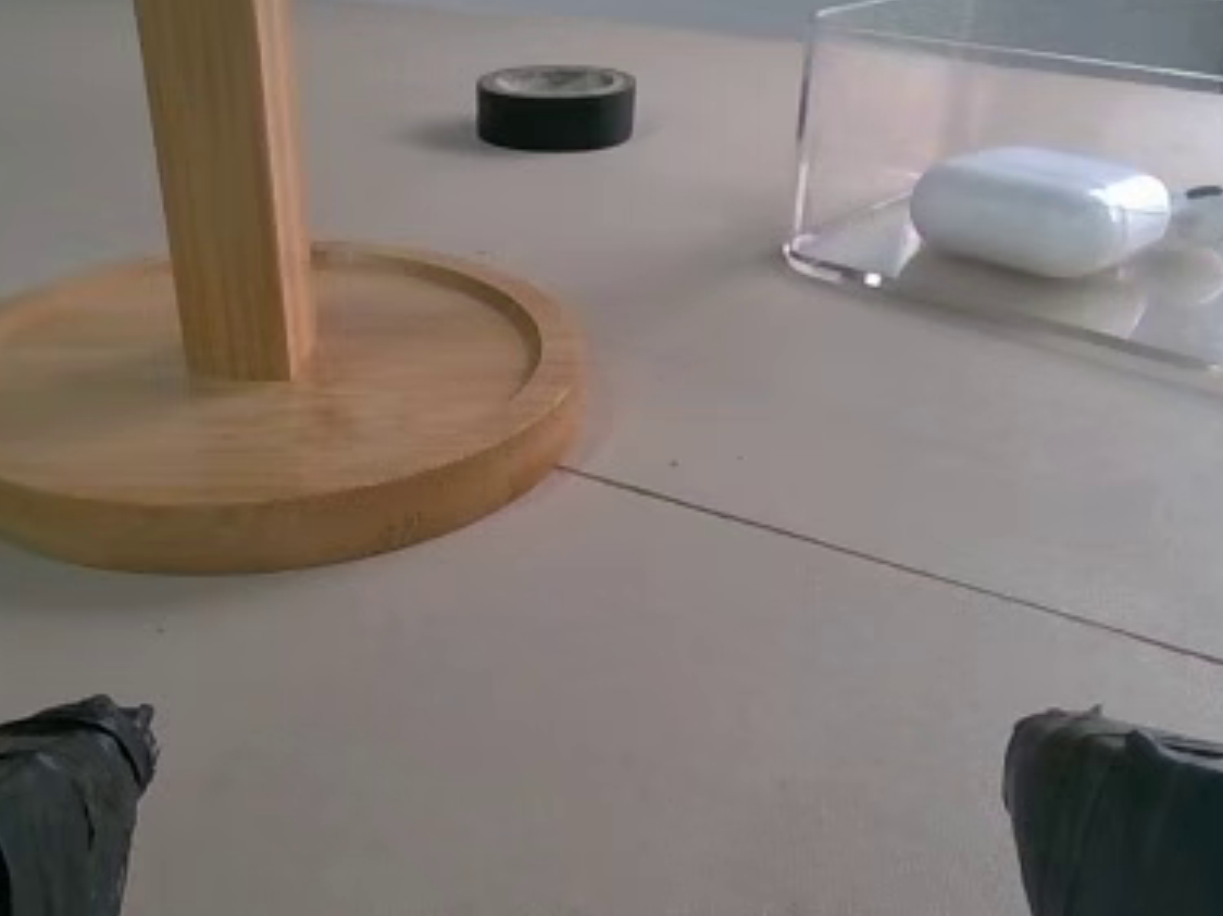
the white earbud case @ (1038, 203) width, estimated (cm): 3
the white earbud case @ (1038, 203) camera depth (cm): 31
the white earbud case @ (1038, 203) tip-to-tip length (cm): 6
